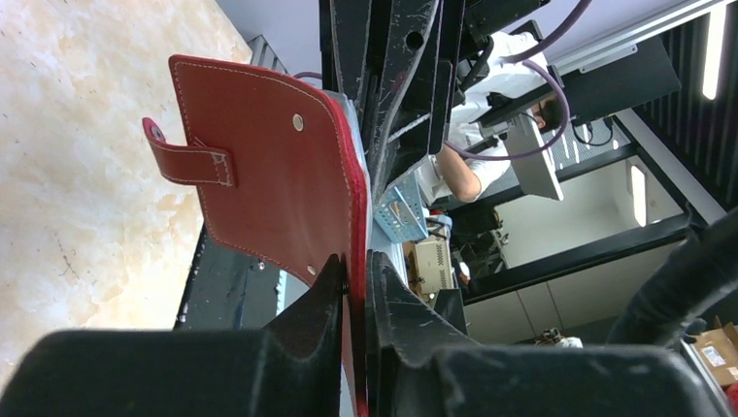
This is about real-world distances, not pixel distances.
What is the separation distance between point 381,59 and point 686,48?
4328mm

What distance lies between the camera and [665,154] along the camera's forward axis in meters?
4.087

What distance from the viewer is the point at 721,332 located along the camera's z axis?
316.6cm

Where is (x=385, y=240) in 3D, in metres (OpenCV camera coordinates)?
(0.035, 0.070, 0.940)

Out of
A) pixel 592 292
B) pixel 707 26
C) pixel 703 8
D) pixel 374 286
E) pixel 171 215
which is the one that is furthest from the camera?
pixel 592 292

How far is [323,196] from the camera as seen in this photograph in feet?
0.478

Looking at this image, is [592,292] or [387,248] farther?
[592,292]

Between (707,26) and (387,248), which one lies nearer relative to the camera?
(387,248)

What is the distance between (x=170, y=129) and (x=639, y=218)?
503.3 centimetres

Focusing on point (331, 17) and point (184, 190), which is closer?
point (331, 17)

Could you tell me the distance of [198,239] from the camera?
0.391m

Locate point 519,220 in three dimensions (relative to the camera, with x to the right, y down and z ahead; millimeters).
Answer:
(1883, 152, 5285)

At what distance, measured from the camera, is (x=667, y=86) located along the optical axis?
86.6cm

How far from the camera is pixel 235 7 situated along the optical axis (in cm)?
67.4

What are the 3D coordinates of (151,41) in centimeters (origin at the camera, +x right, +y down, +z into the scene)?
(-22.8, -17.6, 43.1)

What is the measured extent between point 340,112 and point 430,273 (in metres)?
3.042

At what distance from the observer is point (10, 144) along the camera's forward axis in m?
0.258

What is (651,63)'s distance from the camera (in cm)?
86.5

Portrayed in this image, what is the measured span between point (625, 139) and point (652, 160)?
0.767 metres

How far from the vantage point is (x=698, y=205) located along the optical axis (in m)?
3.831

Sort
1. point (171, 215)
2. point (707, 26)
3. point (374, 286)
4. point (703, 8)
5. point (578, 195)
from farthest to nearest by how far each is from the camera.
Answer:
1. point (578, 195)
2. point (707, 26)
3. point (703, 8)
4. point (171, 215)
5. point (374, 286)

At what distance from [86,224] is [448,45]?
10.53 inches

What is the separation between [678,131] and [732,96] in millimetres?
901
